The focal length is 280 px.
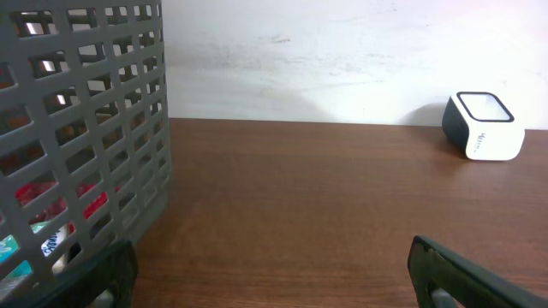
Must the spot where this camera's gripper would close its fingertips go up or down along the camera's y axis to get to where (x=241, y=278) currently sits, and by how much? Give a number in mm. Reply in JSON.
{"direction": "down", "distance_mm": 90}

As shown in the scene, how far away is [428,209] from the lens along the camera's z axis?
0.364 metres

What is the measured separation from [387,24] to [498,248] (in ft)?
1.353

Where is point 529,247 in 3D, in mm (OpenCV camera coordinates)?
(285, 105, 308)

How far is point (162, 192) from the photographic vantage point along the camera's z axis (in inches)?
13.98

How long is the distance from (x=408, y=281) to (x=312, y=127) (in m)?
0.366

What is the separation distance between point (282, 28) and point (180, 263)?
0.451 m

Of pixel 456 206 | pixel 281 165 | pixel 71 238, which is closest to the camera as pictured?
pixel 71 238

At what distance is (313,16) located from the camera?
1.720 ft

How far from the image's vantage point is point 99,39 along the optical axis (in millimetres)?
193

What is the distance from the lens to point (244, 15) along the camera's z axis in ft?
1.748

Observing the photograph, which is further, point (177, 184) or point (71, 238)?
point (177, 184)

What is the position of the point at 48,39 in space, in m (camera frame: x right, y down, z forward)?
(-0.126, -0.064, 0.153)

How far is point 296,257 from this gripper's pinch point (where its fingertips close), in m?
0.218

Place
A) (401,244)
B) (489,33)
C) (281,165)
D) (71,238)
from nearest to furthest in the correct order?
(71,238) < (401,244) < (281,165) < (489,33)

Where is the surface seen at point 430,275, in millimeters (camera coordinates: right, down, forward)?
(47, 37, 83)

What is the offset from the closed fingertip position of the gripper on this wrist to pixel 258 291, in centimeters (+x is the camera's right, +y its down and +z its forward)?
(-1.5, 9.7, 16.8)

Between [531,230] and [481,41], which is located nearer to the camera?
[531,230]

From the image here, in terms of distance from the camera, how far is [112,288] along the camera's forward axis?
8.2cm

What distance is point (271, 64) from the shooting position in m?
0.576

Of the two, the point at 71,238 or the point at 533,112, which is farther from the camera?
the point at 533,112

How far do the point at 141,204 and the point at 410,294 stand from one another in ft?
0.947

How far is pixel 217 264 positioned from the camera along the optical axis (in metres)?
0.289

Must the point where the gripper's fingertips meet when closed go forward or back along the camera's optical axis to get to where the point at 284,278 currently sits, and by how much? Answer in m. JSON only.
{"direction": "forward", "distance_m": 0.180}

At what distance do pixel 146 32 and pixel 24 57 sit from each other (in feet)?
0.419

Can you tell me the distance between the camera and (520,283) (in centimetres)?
27.0

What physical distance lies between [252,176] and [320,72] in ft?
0.929
